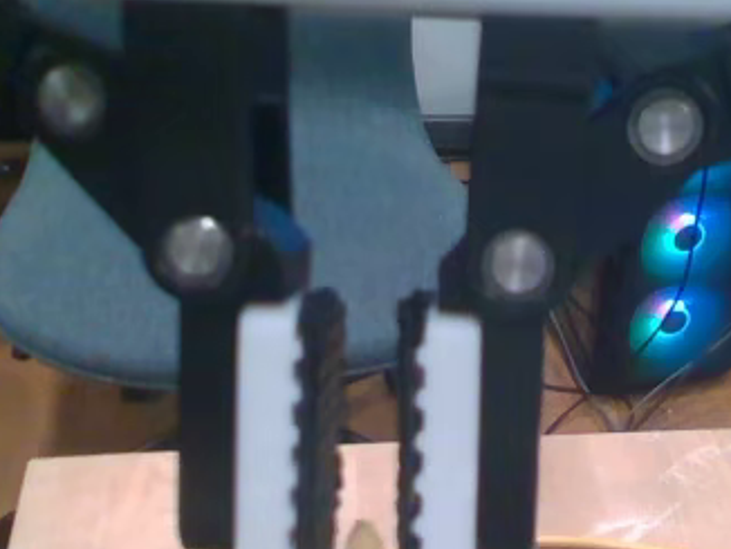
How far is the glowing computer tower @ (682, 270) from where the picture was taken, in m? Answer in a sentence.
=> In camera coordinates, the glowing computer tower @ (682, 270) has a depth of 1.886 m.
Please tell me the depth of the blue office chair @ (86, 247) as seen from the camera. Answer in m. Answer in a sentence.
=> Along the camera's viewing axis, the blue office chair @ (86, 247) is 1.379 m out.
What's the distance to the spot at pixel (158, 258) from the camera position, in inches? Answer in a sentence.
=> The camera is separated from the spot at pixel (158, 258) by 5.4 in.
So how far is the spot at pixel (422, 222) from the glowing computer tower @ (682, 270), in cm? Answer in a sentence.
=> The distance separating the spot at pixel (422, 222) and the glowing computer tower @ (682, 270) is roughly 57.8 cm.
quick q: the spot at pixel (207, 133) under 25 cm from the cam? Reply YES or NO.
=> YES
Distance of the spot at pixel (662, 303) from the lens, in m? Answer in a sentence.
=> From the viewpoint of this photo, the spot at pixel (662, 303) is 1.913 m away.
